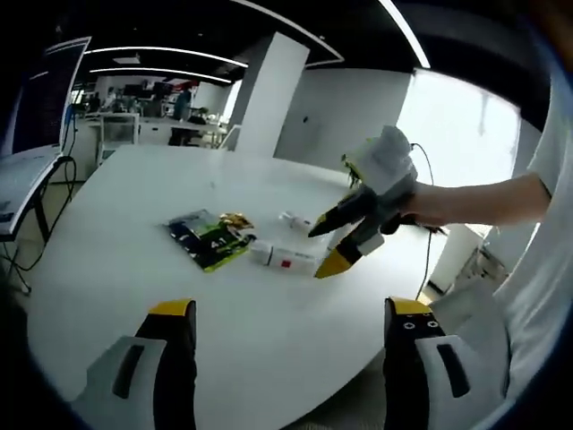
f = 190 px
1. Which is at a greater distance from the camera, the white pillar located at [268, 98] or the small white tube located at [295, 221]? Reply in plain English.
I'd go with the white pillar.
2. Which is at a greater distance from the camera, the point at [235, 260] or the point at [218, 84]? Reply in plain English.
I'd go with the point at [218, 84].
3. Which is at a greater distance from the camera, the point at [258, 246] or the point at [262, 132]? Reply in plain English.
I'd go with the point at [262, 132].
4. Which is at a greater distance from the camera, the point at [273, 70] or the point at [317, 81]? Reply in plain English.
I'd go with the point at [317, 81].
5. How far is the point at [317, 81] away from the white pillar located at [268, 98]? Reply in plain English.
About 4.4 feet.
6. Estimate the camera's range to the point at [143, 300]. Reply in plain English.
Somewhere near 0.6 feet.
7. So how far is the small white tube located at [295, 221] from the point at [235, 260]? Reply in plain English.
It's about 0.6 feet.
